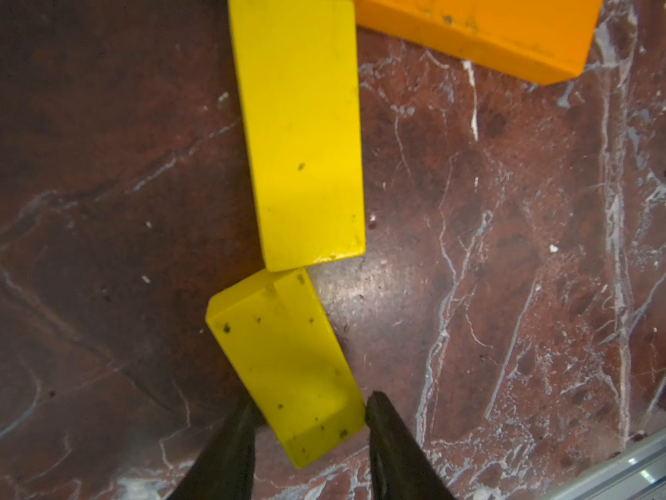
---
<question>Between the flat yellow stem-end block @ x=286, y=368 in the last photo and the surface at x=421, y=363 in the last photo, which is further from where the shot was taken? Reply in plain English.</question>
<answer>The surface at x=421, y=363 in the last photo.</answer>
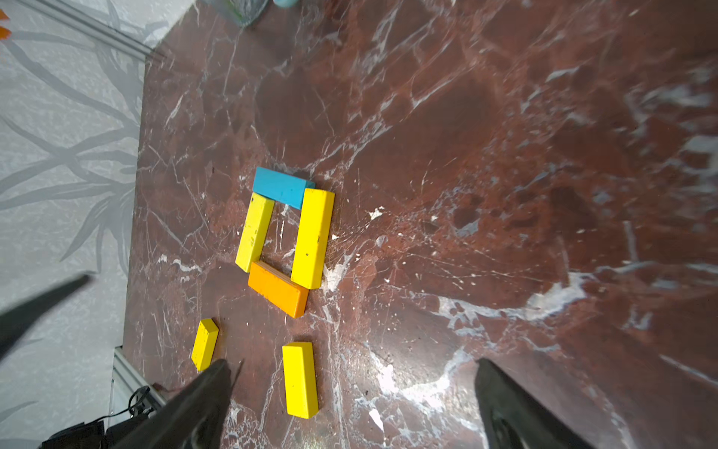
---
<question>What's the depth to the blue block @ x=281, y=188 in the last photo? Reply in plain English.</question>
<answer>I'd estimate 280 millimeters.</answer>
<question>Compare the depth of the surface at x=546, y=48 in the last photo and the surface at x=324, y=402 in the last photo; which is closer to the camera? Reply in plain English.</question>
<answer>The surface at x=546, y=48 in the last photo is in front.</answer>
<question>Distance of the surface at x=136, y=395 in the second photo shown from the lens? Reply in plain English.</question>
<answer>504 millimeters from the camera.</answer>
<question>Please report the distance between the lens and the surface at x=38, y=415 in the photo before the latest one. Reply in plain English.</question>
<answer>Estimated at 76 millimeters.</answer>
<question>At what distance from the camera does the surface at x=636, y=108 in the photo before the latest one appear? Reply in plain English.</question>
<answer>It's roughly 128 millimeters from the lens.</answer>
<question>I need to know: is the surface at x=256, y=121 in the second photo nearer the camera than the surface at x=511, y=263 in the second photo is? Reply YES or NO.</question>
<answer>NO.</answer>
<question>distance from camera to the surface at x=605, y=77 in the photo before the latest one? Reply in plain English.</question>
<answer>119 millimeters or so.</answer>
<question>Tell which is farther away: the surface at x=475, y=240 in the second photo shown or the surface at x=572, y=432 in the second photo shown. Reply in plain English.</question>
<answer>That would be the surface at x=475, y=240 in the second photo shown.</answer>
